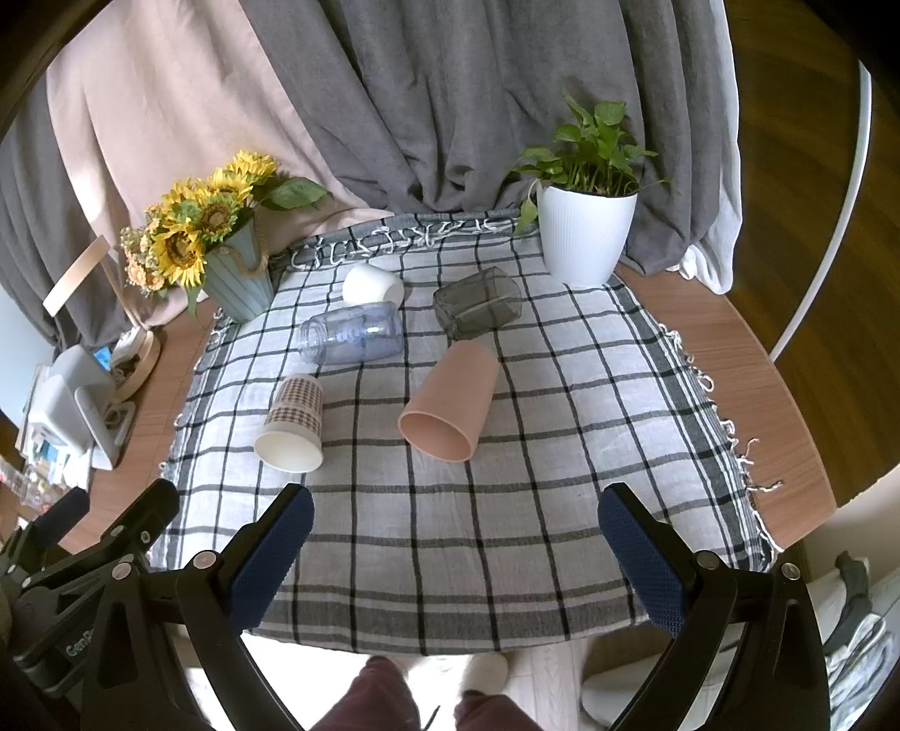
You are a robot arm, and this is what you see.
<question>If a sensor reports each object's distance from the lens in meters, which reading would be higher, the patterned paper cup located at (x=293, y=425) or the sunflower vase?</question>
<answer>The sunflower vase</answer>
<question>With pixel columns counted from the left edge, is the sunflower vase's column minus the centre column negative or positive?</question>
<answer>Negative</answer>
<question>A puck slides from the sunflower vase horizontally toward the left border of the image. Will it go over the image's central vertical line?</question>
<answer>No</answer>
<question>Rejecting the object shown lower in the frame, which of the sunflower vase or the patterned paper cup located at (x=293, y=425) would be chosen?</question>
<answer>The sunflower vase</answer>
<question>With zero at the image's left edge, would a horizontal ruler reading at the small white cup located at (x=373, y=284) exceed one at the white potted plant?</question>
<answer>No</answer>
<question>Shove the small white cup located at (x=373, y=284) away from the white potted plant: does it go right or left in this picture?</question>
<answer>Left</answer>
